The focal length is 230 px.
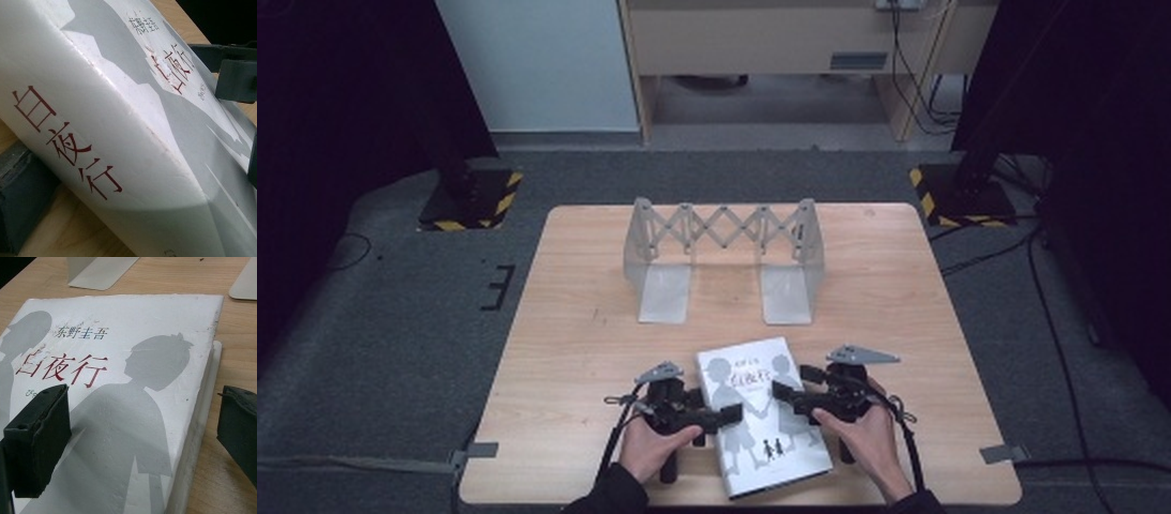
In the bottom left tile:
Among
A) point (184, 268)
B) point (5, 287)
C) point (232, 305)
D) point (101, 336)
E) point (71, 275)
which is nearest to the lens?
point (101, 336)

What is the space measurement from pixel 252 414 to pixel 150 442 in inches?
1.39

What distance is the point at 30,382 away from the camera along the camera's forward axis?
0.438ft

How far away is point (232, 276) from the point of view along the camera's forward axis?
0.643ft

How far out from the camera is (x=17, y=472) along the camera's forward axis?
0.213 ft

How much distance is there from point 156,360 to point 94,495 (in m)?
0.06

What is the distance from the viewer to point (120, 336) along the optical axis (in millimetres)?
131

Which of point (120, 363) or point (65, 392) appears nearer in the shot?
point (65, 392)

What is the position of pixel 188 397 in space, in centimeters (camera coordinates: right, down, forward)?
(2.3, 0.5, 9.1)

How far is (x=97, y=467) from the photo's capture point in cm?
8.7

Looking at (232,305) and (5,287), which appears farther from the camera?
(5,287)

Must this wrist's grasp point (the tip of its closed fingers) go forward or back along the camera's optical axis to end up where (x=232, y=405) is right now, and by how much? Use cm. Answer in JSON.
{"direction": "back", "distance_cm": 2.5}

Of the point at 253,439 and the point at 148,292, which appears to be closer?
the point at 253,439

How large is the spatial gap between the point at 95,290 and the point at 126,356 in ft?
0.66

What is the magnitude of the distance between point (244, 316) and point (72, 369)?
126 mm

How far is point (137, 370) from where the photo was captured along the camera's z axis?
0.11 metres

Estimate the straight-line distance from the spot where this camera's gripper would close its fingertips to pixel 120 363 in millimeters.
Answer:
21

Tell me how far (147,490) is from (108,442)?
0.079ft

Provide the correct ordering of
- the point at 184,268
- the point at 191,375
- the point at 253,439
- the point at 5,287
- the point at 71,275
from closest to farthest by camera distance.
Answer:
1. the point at 253,439
2. the point at 191,375
3. the point at 184,268
4. the point at 71,275
5. the point at 5,287

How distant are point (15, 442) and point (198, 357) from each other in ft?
0.25

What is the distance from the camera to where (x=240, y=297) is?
175 millimetres

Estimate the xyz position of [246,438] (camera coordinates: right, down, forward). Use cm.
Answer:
(4.0, 1.8, 7.9)

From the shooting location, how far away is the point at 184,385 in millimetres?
94

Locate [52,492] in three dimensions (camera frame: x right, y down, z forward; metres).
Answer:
(-0.029, 0.041, 0.088)

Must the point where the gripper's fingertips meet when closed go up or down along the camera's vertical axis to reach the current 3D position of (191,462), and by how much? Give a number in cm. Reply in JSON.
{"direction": "down", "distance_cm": 3.3}

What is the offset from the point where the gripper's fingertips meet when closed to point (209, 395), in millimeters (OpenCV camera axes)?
(41, 0, 26)

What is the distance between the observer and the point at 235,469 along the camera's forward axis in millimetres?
113
